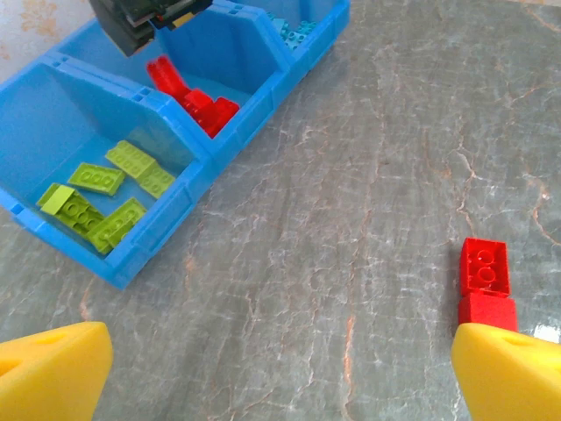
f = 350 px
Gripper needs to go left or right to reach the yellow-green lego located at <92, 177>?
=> Left
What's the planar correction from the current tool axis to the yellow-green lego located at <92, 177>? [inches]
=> Left: 9.0 inches, down: 2.8 inches
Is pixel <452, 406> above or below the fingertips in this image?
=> Below
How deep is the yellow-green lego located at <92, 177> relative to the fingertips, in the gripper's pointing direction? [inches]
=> Around 12.5 inches
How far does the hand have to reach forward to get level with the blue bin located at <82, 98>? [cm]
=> Around 34.8 centimeters
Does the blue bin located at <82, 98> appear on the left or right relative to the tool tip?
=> Left
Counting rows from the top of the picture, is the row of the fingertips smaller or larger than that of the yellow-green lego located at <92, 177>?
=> Larger
